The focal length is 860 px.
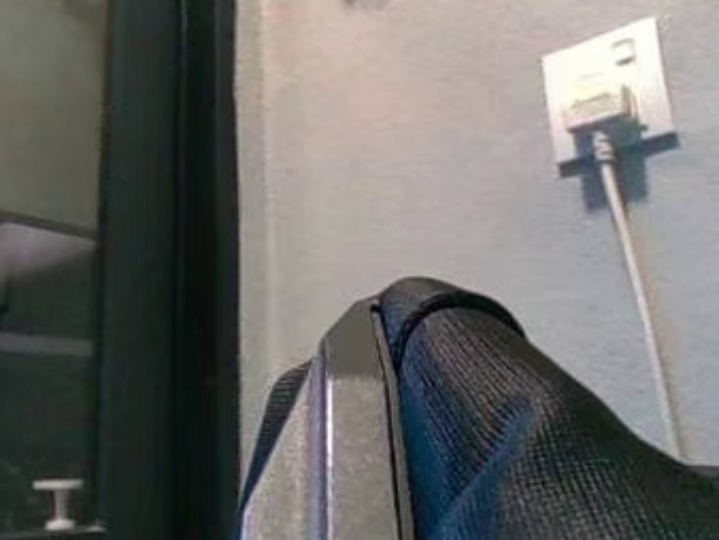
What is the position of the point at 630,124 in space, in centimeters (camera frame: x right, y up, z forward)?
(16.1, 8.7, 51.8)

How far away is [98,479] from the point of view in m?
0.636

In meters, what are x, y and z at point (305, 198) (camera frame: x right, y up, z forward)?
(-0.045, 0.059, 0.711)

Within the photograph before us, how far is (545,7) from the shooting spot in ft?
1.906

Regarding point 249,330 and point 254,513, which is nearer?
point 254,513

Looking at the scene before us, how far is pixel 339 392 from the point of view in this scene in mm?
83

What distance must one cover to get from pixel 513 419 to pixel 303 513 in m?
0.019

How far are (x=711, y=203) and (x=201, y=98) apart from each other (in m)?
0.458

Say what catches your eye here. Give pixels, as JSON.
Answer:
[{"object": "white cord", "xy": [607, 90]}]

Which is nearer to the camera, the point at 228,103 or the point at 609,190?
the point at 609,190

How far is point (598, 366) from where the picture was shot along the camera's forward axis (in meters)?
0.517

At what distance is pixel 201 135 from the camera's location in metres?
0.762

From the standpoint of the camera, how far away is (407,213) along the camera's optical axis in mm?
633

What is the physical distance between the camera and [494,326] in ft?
0.283

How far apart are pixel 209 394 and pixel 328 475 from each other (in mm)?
625

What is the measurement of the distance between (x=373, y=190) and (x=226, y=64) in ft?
0.727

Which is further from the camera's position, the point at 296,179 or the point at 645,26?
the point at 296,179

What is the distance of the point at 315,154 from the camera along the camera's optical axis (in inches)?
27.98
